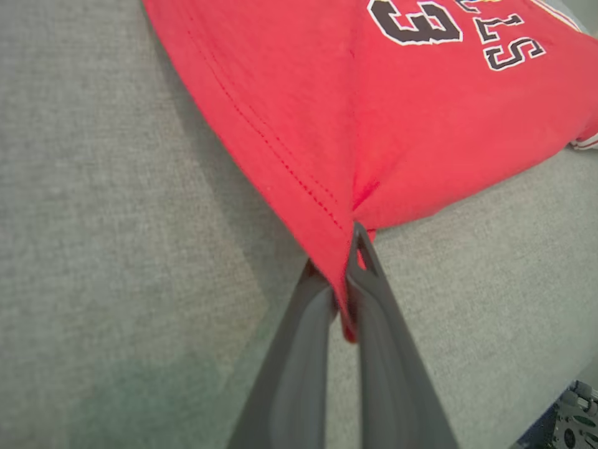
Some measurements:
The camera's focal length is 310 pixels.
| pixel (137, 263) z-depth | 0.11 m |
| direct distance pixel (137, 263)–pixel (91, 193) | 0.03 m |
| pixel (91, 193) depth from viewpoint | 0.11 m |
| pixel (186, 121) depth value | 0.13 m |
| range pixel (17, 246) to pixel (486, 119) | 0.23 m |
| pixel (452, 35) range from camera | 0.21 m |
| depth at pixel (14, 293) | 0.10 m |
